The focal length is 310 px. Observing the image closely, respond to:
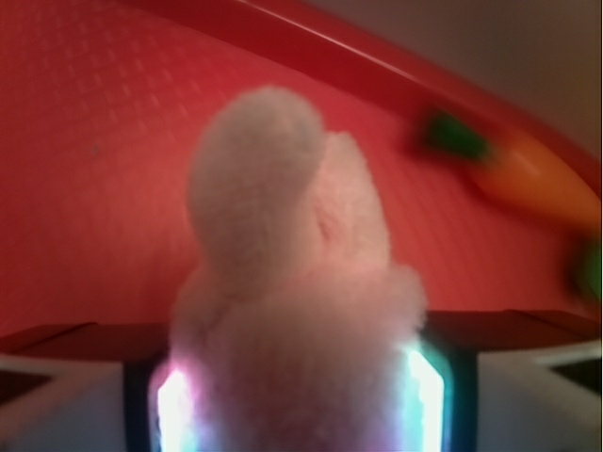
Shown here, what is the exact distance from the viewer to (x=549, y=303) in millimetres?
161

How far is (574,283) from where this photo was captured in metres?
0.165

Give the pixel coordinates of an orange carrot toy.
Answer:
[532,179]

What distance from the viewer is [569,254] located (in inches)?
6.49

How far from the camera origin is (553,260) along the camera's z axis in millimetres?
163
